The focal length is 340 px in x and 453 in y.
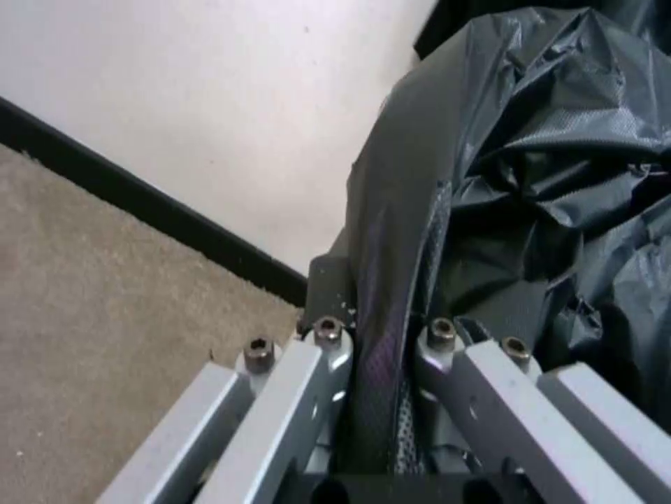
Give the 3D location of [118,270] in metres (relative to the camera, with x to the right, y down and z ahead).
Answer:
(-0.306, 0.017, 0.482)

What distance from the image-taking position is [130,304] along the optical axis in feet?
1.530

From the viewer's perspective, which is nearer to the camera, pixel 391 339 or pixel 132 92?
pixel 391 339

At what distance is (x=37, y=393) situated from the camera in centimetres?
35.9

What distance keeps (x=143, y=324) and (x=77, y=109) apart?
24.2cm

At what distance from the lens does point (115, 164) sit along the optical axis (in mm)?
510

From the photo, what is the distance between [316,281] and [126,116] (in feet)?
1.580

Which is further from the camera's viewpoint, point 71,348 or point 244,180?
point 244,180

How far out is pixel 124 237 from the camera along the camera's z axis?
513 millimetres

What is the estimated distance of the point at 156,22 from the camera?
0.420m

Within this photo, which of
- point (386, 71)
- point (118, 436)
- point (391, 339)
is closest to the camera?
point (391, 339)

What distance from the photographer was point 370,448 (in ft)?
0.312

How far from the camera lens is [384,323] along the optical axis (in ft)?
0.325

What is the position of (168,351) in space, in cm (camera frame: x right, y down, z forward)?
(-22.4, 9.7, 46.1)

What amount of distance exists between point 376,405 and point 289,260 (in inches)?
20.57

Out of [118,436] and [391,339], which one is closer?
[391,339]

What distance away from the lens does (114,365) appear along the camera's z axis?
0.414m

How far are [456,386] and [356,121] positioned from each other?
437mm

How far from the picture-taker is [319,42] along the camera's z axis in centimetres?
43.7

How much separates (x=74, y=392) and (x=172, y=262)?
0.198m

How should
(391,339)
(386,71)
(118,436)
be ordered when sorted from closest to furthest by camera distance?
(391,339) < (118,436) < (386,71)

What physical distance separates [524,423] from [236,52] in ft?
1.525

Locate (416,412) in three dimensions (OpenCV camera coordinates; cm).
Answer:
(2.4, 3.4, 9.9)
